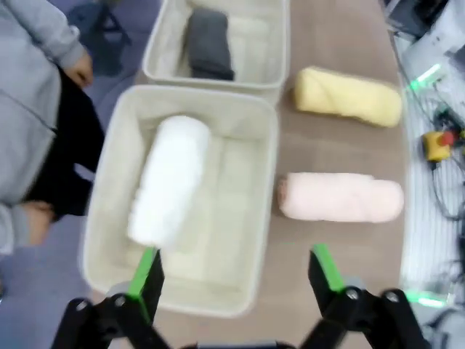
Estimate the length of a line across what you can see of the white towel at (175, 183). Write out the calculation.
Actual size ≈ 8.9 cm
Opposite edges: (142, 173), (198, 191)
Apparent size = √((198 - 142)² + (191 - 173)²) = 59 px
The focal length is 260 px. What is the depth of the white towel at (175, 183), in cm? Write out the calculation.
Depth = focal length · actual size / apparent size = 260 · 8.9 / 59 = 39.2 cm
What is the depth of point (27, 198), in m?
0.431
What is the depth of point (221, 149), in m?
0.463
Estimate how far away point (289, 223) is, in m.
0.445
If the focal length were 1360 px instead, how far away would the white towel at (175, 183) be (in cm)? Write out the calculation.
Depth = focal length · actual size / apparent size = 1360 · 8.9 / 59 = 205.2 cm
